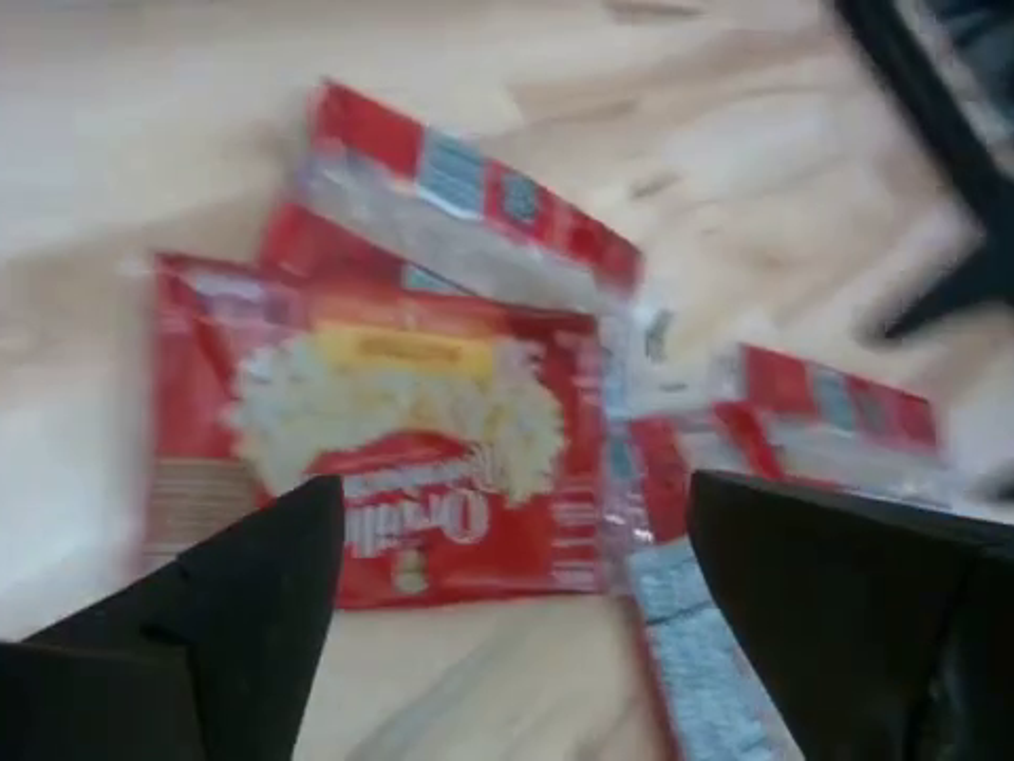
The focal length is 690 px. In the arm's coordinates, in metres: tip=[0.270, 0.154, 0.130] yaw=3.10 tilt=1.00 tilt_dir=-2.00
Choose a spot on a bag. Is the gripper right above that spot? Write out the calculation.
Bag: pixel (385, 432)
Where the gripper would land: (264, 649)
Offset right in the image ≈ 0.023 m
Offset up in the image ≈ 0.067 m
Image right, in the arm's axes = (cos(yaw), sin(yaw)) = (cos(3.10), sin(3.10)) = (-0.999, 0.042)
Image up, in the arm's axes = (-sin(yaw), cos(yaw)) = (-0.042, -0.999)
Move = offset right × image right + offset up × image up = 0.023 × (-0.999, 0.042) + 0.067 × (-0.042, -0.999) = (-0.026, -0.066) m
Goal = tip + move = (0.270, 0.154) + (-0.026, -0.066) = (0.244, 0.088) m
Length of the move = √((-0.026)² + (-0.066)²) = 0.071 m
Lined up (within 0.02 m)? 0.071 ≥ 0.02, so no
